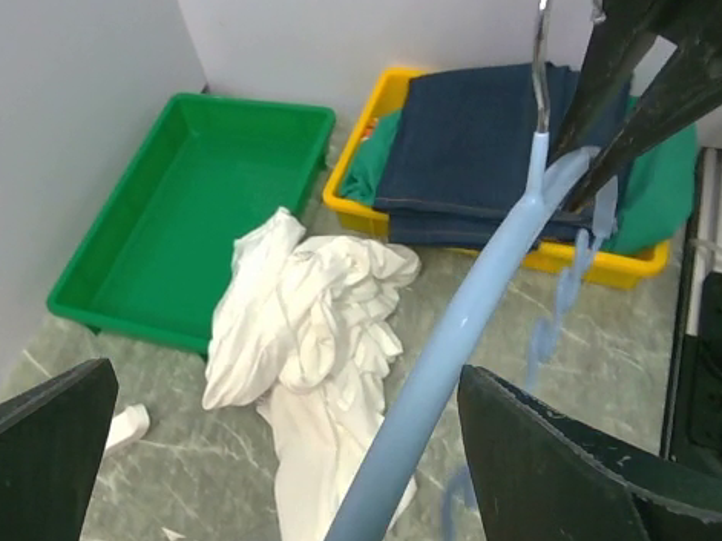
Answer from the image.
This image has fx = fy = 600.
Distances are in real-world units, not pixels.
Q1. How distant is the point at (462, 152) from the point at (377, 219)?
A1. Measured in 3D, the distance from the point at (377, 219) to the point at (462, 152) is 12.4cm.

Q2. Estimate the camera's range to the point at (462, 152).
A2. The point at (462, 152) has a depth from the camera of 71.4cm.

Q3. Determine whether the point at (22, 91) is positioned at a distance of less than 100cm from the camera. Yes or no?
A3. Yes

